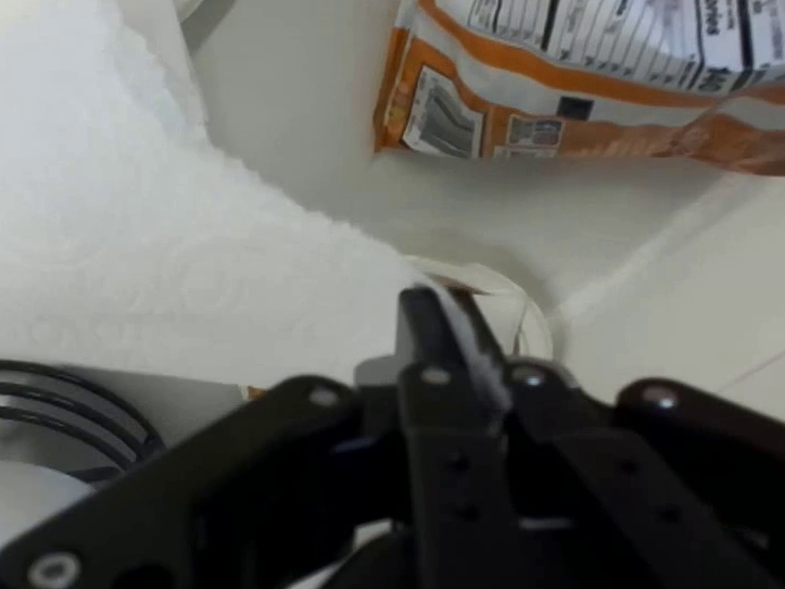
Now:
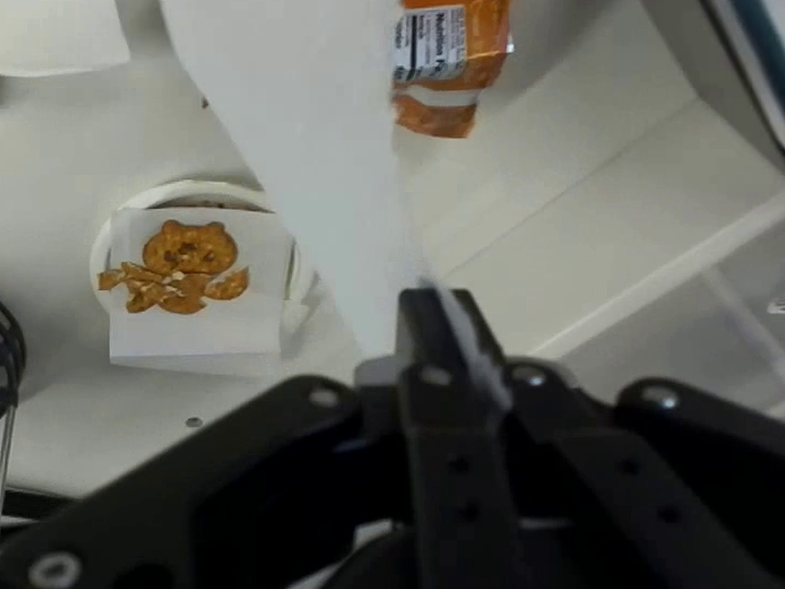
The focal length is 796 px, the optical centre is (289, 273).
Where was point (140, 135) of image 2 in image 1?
[289, 195]
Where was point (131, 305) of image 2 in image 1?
hidden
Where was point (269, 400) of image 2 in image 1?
on the gripper
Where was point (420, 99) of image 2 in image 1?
[749, 120]
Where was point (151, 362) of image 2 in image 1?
hidden
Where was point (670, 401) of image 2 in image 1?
on the gripper
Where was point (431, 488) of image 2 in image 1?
on the gripper
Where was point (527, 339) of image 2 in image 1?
out of view
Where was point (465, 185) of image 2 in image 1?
out of view
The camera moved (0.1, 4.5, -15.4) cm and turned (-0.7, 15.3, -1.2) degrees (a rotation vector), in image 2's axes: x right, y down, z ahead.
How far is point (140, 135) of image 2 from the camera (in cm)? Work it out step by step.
Match in image 1: (289, 195)
Lens distortion: small
Corrected for the turn = (289, 195) rotated by (0.7, -15.3, 1.2) degrees = (73, 180)
Shift in x = 73 - 140 = -67 px
Pixels from centre = 73 - 289 = -216 px
Depth = (focal length · move right - pixels from centre · move ahead) / shift = (796 · 0.1 - (-216) · (-15.4)) / (-67) = (79.6 - 3326.4) / (-67) = -3246.8 / (-67) = 48.5 cm
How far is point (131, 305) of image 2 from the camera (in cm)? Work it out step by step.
Match in image 1: hidden, so can't triangulate
Depth by eye ≈ 54.8 cm
